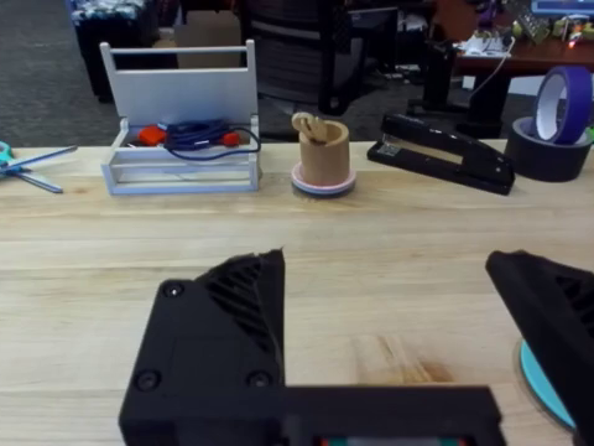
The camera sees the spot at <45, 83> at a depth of 365 cm.
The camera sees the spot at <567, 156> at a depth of 55 cm.
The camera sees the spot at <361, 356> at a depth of 36 cm.
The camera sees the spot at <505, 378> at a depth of 34 cm.
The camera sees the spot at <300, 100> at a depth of 199 cm.
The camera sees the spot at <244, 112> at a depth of 61 cm.
